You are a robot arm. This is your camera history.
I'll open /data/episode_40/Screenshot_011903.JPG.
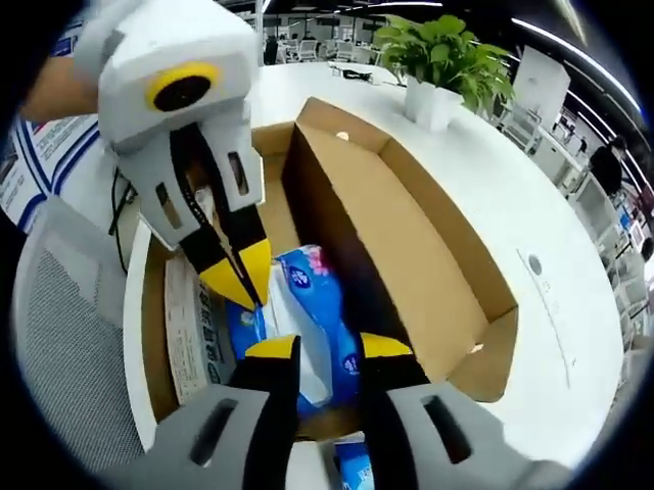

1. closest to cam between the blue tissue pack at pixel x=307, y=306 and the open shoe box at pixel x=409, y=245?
blue tissue pack
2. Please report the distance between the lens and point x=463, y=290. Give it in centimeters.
18.1
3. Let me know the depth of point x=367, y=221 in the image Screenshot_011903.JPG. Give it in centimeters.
15.5
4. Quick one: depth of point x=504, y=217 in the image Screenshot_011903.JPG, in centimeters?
29.3
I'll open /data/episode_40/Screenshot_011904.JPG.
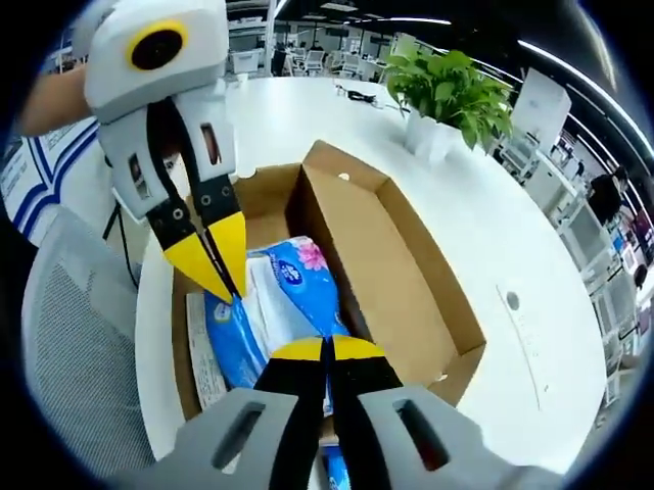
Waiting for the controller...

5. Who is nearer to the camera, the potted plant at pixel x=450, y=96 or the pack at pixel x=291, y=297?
pack
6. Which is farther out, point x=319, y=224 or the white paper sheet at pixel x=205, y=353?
point x=319, y=224
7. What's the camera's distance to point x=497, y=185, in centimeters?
54.1
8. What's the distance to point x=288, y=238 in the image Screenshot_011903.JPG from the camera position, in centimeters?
24.1
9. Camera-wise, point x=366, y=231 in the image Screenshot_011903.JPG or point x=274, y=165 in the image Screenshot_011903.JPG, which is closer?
point x=366, y=231 in the image Screenshot_011903.JPG
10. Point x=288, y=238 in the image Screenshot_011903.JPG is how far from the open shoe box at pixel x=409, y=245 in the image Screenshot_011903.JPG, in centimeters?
13.2
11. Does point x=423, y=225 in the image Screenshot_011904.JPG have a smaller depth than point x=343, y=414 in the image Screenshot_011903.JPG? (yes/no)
No
